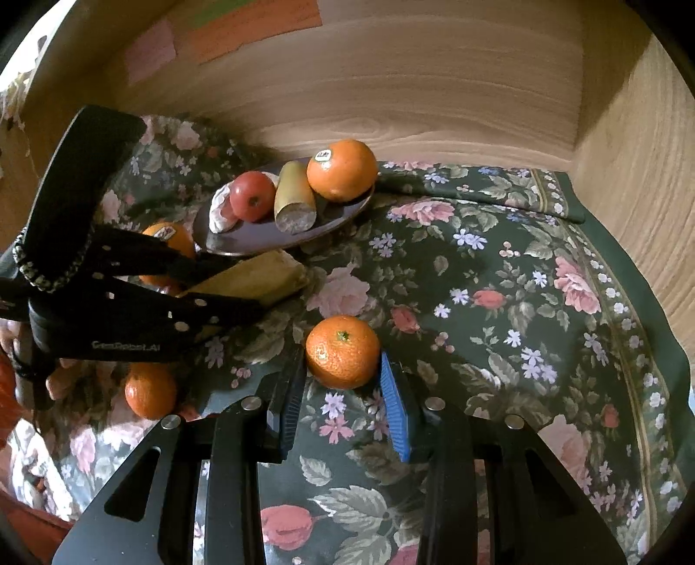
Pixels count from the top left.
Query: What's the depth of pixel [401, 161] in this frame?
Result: 31.2 centimeters.
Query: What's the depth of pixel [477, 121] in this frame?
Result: 24.4 centimeters.
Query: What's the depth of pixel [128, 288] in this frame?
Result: 10.1 centimeters.
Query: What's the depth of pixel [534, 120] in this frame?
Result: 20.9 centimeters.
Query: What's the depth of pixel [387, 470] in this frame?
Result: 9.8 centimeters.
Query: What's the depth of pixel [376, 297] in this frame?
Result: 17.8 centimeters.
